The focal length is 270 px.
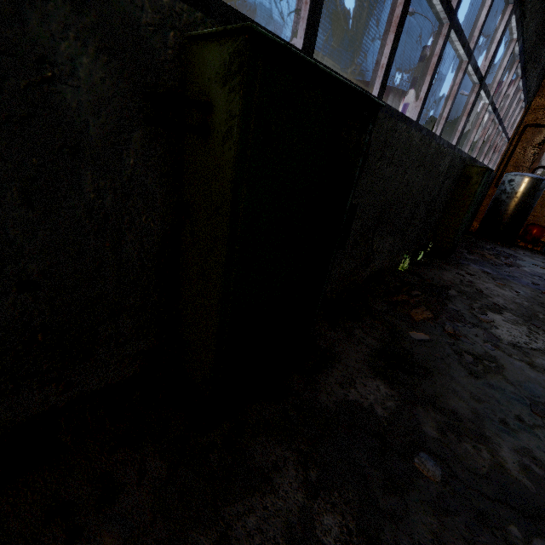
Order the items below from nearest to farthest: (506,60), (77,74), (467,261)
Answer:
(77,74) → (506,60) → (467,261)

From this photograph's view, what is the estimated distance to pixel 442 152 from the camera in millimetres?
5082

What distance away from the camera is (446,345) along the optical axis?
380 cm

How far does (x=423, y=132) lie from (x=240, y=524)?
5082 mm

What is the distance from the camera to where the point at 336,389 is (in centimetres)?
273

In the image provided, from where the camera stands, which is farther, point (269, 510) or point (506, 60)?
point (506, 60)

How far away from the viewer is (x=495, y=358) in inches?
147

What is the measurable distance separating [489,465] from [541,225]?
43.1ft

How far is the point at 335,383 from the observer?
2.80 meters

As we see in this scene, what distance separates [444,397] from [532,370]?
179 cm

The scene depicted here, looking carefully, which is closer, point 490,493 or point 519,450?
point 490,493

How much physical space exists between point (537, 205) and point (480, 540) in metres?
14.5

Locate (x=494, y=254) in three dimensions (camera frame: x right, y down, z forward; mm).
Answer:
(7486, -618, 9195)

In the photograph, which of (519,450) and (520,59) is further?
(520,59)

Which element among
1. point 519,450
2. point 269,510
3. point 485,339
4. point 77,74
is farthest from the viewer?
point 485,339

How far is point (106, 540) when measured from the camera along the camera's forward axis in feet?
4.82

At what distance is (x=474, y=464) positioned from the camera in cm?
226

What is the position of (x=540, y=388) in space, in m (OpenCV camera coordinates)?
(3.25, 1.41, 3.30)

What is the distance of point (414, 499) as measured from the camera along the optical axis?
6.37 feet

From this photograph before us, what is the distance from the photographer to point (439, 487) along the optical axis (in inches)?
80.6

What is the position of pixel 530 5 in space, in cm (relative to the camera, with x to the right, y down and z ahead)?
(500, -518, 529)

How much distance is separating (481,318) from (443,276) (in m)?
1.90

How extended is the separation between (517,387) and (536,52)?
954 centimetres
